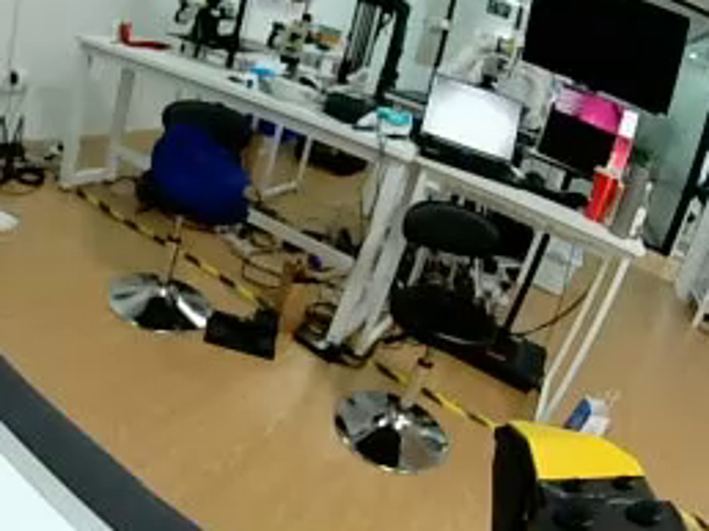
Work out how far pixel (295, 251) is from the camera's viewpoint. I'd say 2755 mm.
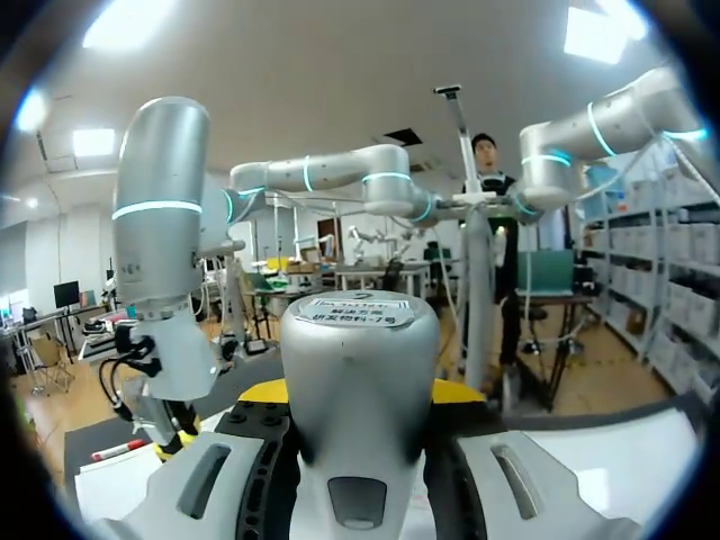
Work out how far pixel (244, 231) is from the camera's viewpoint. I'd say 4310 mm.
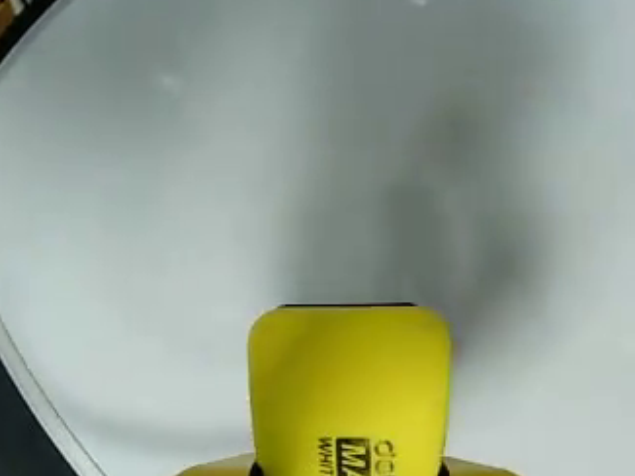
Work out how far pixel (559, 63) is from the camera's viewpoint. I'd say 158 mm.
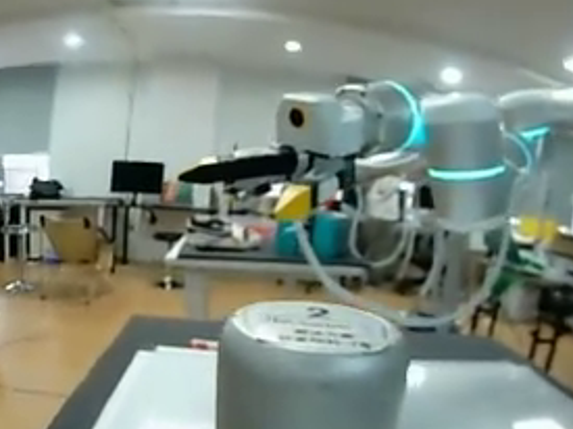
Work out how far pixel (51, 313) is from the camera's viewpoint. I'd say 2923 mm.
